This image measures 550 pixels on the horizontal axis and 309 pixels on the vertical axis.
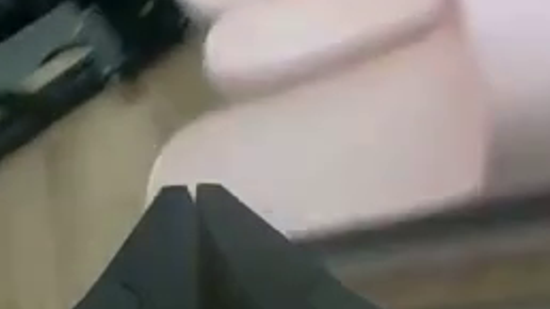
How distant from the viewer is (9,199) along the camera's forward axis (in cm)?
70.3

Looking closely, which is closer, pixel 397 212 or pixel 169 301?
pixel 169 301

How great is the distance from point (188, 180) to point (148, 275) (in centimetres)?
19.6

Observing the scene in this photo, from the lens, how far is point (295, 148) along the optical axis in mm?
259

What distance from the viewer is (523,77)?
0.195 m

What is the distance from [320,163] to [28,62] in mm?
824

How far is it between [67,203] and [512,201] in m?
0.519

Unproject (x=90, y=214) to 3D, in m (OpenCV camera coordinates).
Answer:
(-0.167, 0.055, 0.616)

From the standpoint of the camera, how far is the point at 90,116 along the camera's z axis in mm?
756

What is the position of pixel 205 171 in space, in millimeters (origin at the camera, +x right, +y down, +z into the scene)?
(-27, 7, 269)

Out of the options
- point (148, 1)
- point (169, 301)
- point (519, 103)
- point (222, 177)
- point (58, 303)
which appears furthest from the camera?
point (148, 1)

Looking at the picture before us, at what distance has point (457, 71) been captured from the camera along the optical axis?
254 mm

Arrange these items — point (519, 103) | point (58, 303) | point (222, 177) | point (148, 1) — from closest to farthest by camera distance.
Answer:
point (519, 103)
point (222, 177)
point (58, 303)
point (148, 1)

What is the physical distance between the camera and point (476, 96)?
240 mm

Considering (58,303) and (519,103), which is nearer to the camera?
(519,103)

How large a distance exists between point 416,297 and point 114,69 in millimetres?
595

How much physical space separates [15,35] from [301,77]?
2.975ft

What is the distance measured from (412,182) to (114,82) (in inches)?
23.86

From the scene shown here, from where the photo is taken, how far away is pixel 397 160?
9.17 inches

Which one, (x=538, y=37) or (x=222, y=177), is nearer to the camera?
(x=538, y=37)

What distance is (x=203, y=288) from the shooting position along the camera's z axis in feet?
0.282

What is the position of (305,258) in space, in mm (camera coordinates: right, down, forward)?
(3, 12, 82)

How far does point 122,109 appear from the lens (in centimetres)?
73.2
